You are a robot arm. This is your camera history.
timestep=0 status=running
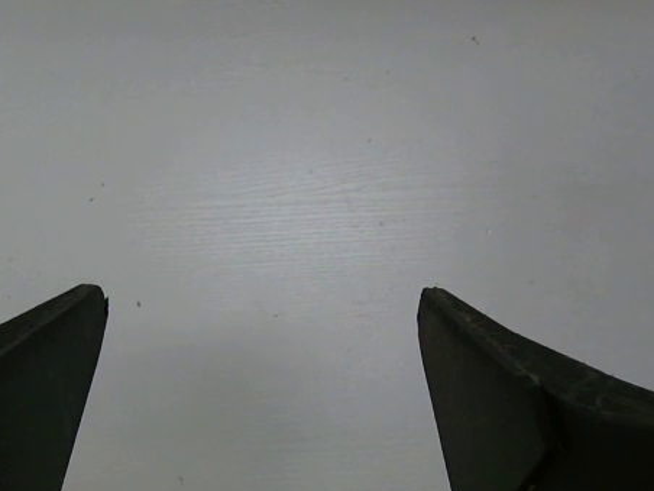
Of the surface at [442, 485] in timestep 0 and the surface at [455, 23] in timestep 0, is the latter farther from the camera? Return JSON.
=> {"result": true}
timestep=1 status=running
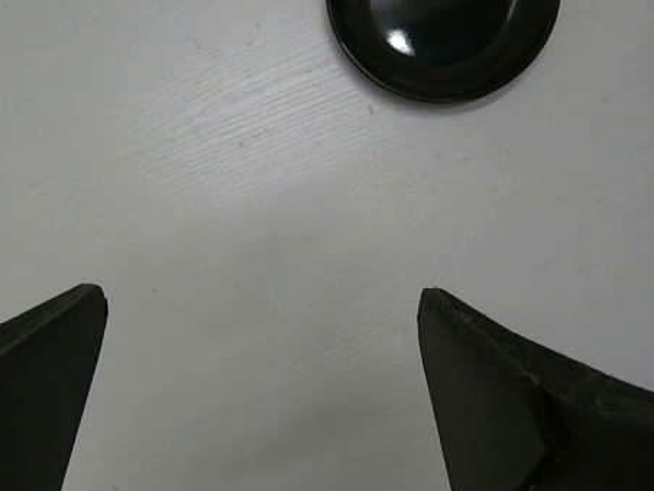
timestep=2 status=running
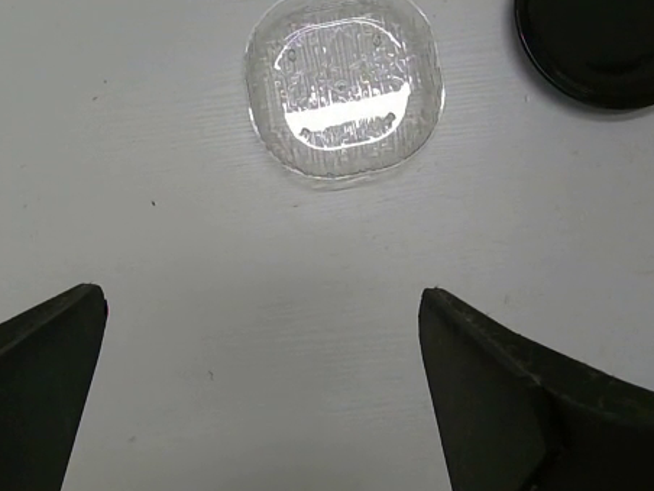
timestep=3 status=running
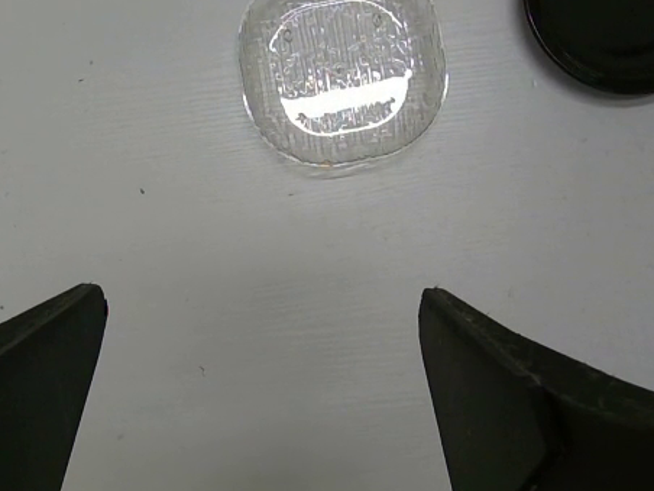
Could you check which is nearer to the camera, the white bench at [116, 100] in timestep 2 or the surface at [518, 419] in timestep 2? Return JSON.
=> {"result": "surface at [518, 419] in timestep 2"}
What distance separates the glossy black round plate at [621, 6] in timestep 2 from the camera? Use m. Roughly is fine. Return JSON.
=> {"result_m": 0.43}
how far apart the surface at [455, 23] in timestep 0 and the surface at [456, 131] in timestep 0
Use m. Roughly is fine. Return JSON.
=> {"result_m": 0.10}
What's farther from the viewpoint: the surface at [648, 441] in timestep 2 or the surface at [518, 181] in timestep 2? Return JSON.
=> {"result": "surface at [518, 181] in timestep 2"}
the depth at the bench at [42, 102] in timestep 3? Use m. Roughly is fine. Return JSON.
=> {"result_m": 0.41}
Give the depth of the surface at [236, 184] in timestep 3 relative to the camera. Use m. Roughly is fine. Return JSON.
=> {"result_m": 0.41}
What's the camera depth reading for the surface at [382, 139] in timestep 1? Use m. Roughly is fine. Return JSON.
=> {"result_m": 0.39}
